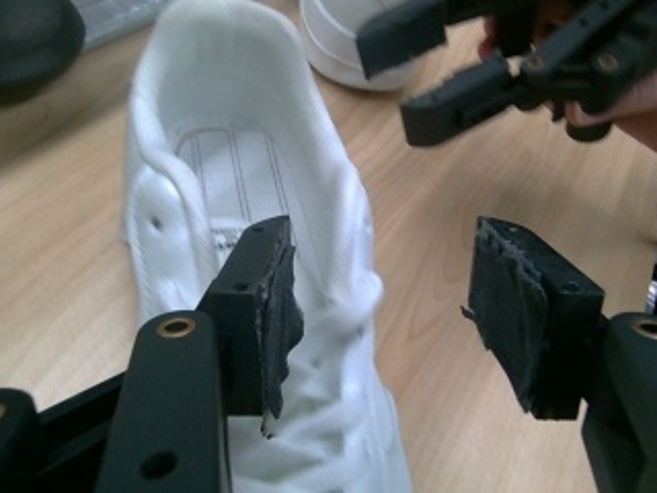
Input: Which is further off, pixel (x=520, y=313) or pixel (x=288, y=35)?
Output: pixel (x=288, y=35)
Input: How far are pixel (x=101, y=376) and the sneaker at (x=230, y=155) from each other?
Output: 106 mm
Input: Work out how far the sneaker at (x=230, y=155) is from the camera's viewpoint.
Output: 197 mm
